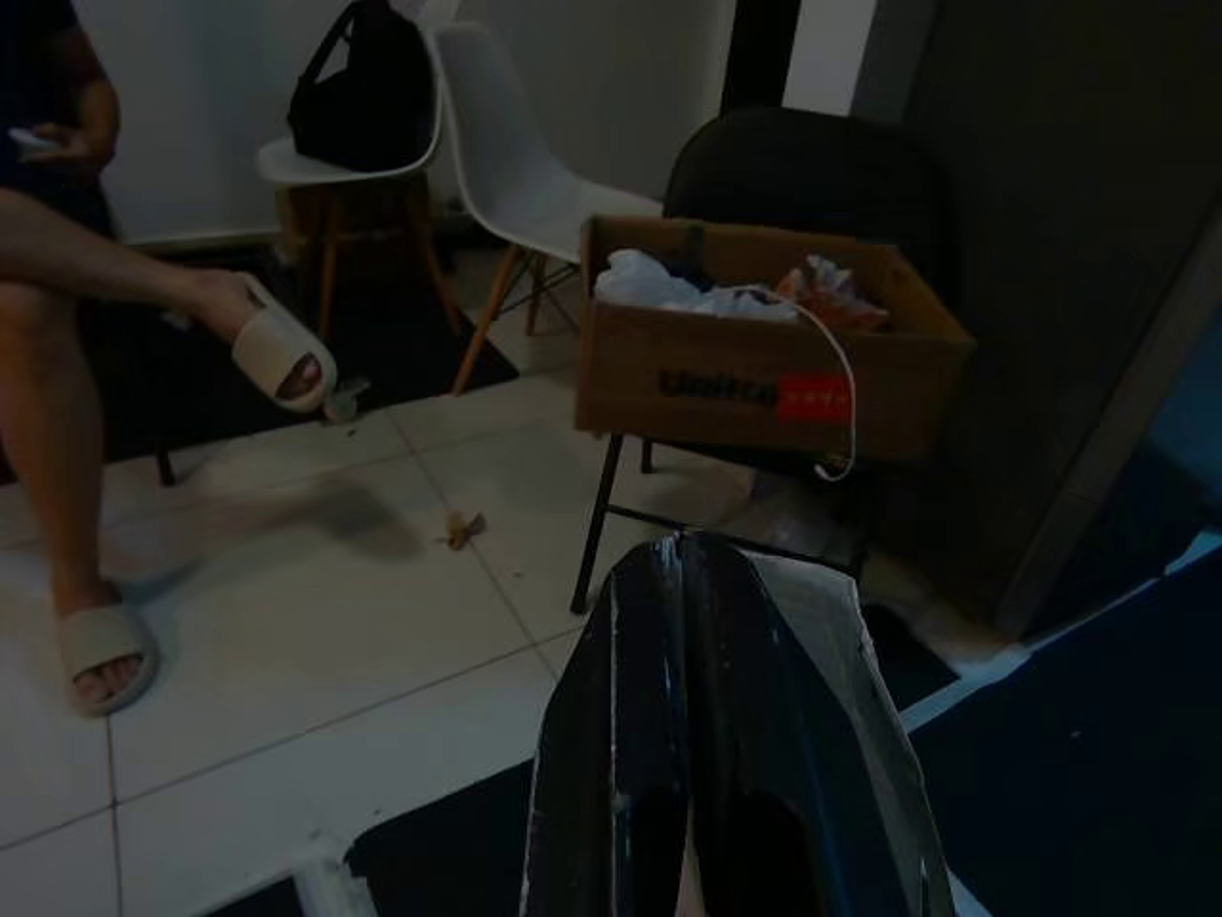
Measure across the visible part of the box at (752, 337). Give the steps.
True size: about 43.2 cm
Edges: (583, 321), (967, 358)
Size in pixels = sqrt((967 - 583)^2 + (358 - 321)^2) = 386 px
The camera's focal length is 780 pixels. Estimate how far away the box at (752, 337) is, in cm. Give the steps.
Depth = focal length * true size / size in pixels = 780 * 43.2 / 386 = 87.3 cm
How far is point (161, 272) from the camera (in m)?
0.989
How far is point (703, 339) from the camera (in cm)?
86.5
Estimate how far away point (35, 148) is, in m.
1.127
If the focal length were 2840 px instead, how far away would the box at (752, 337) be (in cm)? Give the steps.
Depth = focal length * true size / size in pixels = 2840 * 43.2 / 386 = 317.8 cm
